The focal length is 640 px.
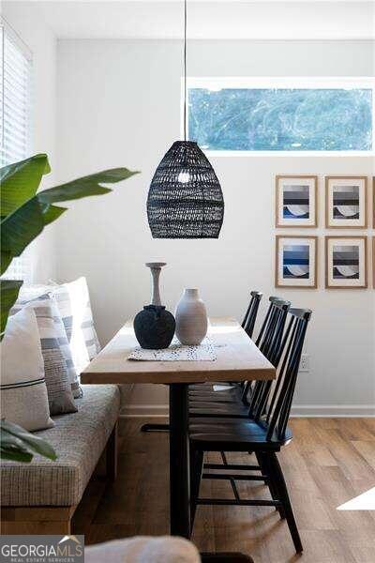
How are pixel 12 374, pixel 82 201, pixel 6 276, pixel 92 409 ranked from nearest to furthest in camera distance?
pixel 12 374
pixel 92 409
pixel 6 276
pixel 82 201

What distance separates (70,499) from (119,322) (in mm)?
2699

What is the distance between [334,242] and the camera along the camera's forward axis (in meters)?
4.70

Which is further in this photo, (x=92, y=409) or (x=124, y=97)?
(x=124, y=97)

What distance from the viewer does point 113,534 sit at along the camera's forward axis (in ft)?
8.82

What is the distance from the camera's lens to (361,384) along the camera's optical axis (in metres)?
4.75

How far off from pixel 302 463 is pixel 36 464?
1990 millimetres

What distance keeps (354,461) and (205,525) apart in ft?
4.15

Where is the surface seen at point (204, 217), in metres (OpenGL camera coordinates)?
(0.09, 0.32, -3.16)

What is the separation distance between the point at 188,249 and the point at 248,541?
8.06 ft

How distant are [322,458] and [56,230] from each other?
243 cm

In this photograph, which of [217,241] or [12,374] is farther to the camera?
[217,241]

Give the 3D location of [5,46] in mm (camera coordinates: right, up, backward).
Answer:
(-1028, 1325, -3627)

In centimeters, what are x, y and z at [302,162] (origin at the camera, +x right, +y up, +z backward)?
(84, 87, -471)

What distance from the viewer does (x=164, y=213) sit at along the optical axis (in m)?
3.17

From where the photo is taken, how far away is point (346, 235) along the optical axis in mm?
4703

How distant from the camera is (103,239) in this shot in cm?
471

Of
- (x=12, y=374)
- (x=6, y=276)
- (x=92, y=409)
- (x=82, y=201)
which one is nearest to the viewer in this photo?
(x=12, y=374)

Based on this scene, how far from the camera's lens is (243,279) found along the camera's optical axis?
15.5 feet

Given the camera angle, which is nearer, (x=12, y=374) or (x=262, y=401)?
(x=12, y=374)

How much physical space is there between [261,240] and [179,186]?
5.51 ft

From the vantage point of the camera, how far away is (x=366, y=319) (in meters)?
4.74

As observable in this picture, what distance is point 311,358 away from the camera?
4727 millimetres
